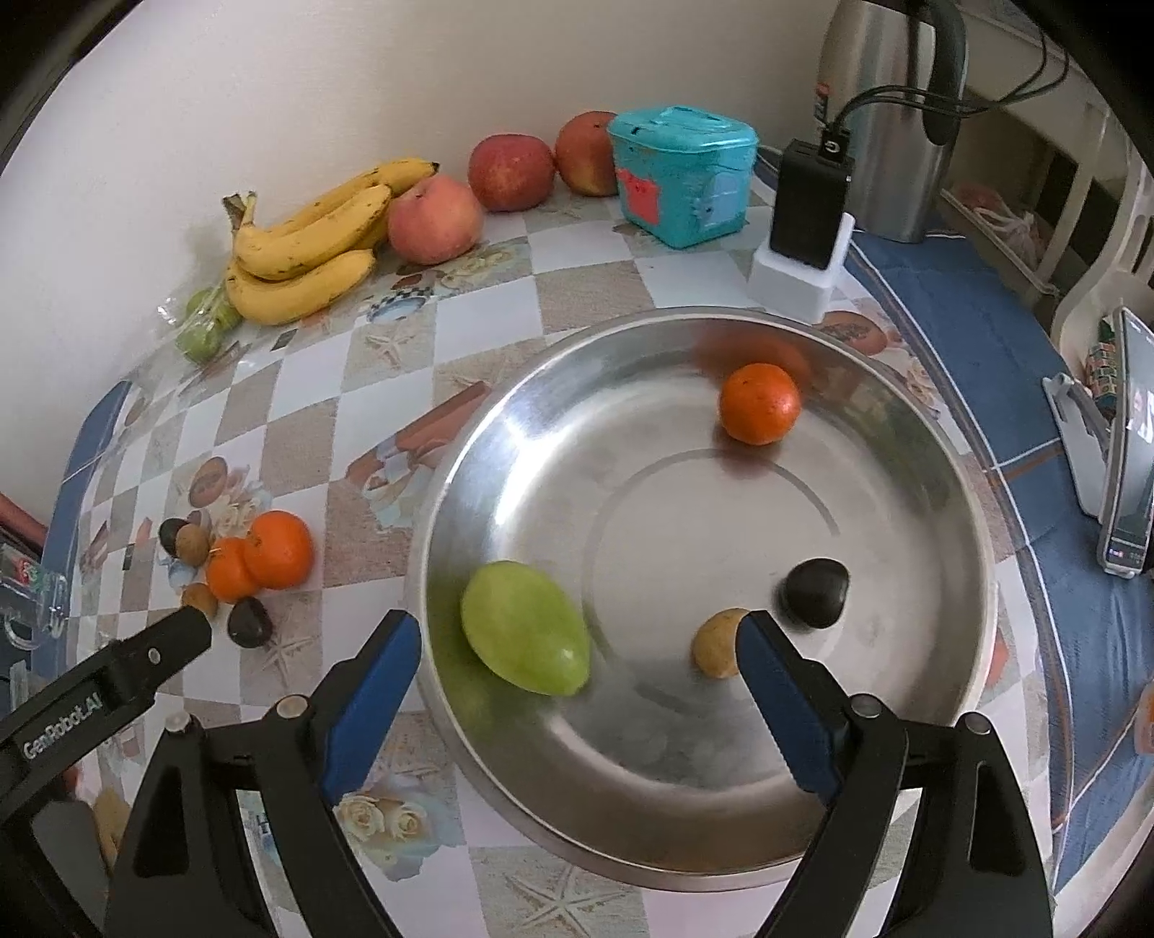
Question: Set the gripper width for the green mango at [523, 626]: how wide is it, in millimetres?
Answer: 37 mm

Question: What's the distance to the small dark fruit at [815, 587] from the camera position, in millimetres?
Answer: 142 mm

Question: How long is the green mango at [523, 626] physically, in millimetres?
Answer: 53 mm

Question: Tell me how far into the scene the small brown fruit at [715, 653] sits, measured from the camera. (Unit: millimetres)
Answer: 141 mm

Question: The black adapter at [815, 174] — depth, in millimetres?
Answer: 148 mm

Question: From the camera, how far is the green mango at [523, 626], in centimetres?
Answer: 13.9 cm

